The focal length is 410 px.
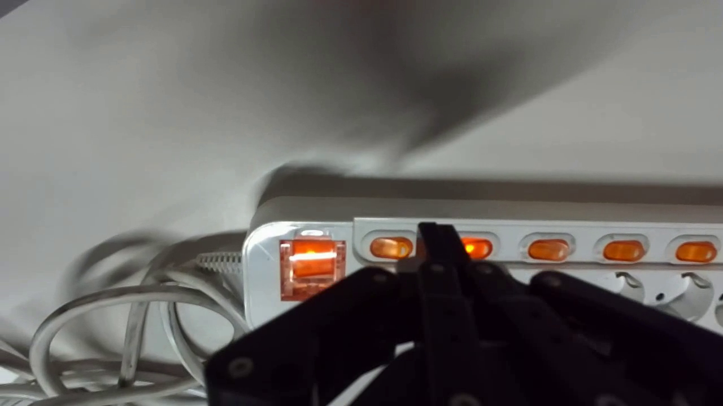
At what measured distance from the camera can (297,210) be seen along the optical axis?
0.702 ft

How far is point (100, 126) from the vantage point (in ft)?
0.697

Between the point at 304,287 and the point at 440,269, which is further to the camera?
the point at 304,287

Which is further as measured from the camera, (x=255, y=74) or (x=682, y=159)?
(x=682, y=159)

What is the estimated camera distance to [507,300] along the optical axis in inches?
4.07

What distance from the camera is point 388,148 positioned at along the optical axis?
0.751 feet

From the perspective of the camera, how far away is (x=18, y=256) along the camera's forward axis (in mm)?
234

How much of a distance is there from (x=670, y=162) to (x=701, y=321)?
95mm

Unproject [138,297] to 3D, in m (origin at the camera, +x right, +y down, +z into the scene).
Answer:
(-0.120, 0.049, 0.221)

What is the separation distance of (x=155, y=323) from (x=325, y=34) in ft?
0.658

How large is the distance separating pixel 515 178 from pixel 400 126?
7.5cm

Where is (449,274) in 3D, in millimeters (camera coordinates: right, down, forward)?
(26, 21, 125)

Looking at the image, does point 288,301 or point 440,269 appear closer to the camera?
point 440,269

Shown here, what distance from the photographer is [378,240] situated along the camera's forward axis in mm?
211

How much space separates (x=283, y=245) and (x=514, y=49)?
0.156m

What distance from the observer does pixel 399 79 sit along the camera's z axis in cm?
21.6

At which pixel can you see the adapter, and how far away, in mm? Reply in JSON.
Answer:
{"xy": [509, 243], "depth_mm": 219}

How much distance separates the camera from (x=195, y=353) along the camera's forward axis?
0.268m

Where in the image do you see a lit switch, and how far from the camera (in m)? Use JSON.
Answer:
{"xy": [480, 248], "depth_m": 0.217}
